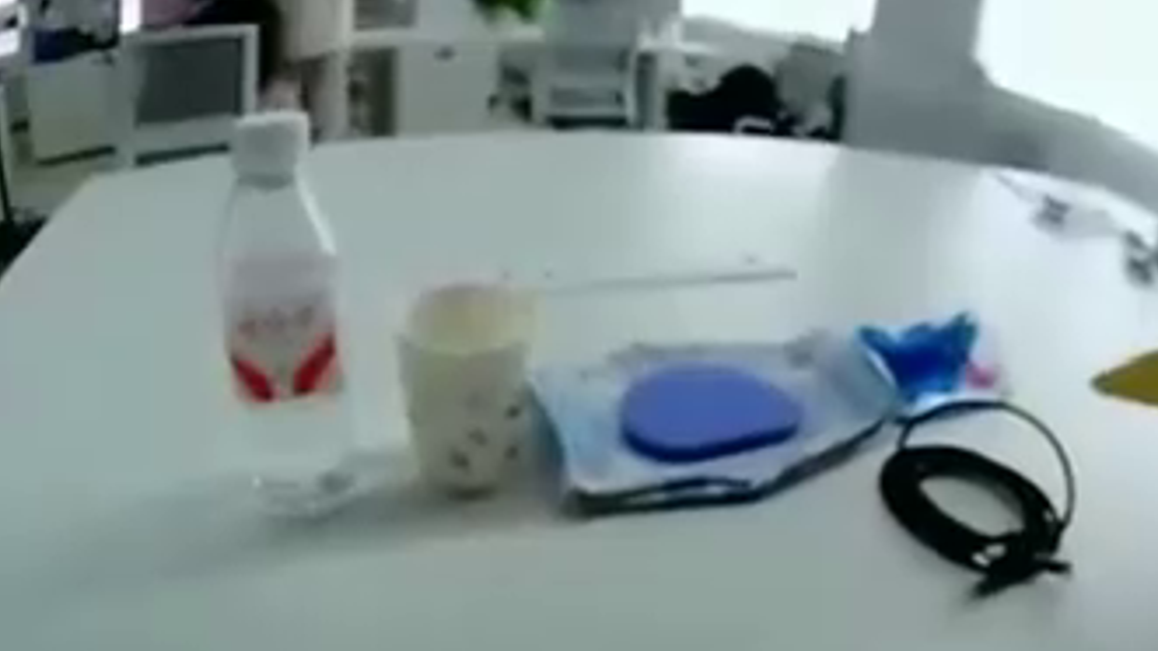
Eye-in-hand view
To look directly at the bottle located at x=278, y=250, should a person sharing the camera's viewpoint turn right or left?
left
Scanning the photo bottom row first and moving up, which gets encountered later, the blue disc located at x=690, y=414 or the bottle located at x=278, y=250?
the bottle
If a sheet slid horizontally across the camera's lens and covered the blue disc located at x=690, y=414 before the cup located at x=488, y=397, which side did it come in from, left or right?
right
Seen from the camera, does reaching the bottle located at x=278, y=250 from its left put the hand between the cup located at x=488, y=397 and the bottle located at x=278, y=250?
no
